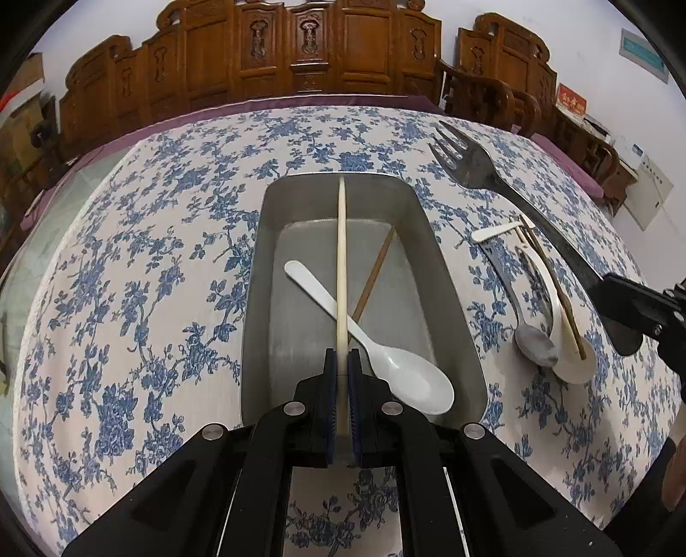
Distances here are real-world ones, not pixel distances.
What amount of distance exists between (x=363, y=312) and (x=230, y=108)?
1.06m

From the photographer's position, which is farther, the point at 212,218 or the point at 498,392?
the point at 212,218

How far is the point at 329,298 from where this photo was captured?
0.631 feet

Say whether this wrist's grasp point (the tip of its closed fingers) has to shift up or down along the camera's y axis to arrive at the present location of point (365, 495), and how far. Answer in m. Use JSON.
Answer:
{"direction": "down", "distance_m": 0.090}

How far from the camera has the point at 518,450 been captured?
0.14 metres

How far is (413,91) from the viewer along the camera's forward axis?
914 millimetres

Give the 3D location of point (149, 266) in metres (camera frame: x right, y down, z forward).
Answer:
(-0.195, -0.025, 0.213)

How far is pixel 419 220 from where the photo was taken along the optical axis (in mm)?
198

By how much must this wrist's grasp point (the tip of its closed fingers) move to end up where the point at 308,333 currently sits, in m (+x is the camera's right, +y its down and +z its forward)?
(-0.024, -0.005, 0.054)

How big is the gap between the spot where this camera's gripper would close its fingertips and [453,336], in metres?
0.07

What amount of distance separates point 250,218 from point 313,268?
96mm

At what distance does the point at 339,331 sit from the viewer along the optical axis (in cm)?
14.4

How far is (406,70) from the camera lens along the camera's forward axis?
0.84 meters

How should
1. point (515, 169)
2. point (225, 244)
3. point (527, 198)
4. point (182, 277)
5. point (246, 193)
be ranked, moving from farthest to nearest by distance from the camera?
point (515, 169)
point (527, 198)
point (246, 193)
point (225, 244)
point (182, 277)

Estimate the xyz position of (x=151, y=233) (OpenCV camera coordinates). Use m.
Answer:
(-0.216, -0.066, 0.237)

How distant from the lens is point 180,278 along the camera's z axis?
0.681 feet

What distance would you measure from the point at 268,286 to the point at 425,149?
342 mm

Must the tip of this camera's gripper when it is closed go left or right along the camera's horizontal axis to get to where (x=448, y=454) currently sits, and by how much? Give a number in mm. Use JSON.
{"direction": "right", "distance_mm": 32}

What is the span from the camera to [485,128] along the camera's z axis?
0.50 metres

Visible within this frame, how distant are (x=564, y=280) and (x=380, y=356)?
0.834ft

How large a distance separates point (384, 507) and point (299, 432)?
10.9 centimetres

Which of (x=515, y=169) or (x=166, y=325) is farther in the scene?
(x=515, y=169)

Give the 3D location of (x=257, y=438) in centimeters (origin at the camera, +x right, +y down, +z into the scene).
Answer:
(-2.5, 4.3, 6.5)

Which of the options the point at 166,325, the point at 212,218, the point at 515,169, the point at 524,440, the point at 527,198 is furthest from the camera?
the point at 515,169

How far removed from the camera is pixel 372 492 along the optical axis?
0.418 ft

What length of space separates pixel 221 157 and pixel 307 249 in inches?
9.86

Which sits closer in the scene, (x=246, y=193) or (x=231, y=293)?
(x=231, y=293)
